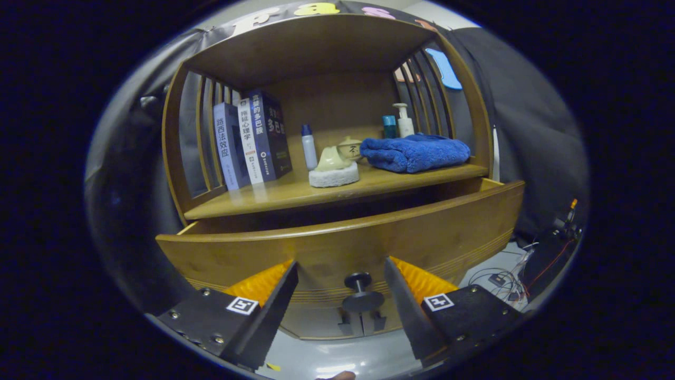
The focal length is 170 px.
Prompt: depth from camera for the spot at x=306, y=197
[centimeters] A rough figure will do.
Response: approx. 21 cm

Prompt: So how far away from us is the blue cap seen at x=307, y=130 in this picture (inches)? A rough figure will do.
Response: approx. 16 in

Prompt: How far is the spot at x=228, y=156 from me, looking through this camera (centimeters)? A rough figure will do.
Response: approx. 33 cm

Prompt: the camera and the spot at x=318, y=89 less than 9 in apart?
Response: nope

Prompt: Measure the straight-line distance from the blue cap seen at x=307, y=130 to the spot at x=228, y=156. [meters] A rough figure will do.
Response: approx. 0.21 m

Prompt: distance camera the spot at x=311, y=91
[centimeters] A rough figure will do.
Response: approx. 46 cm

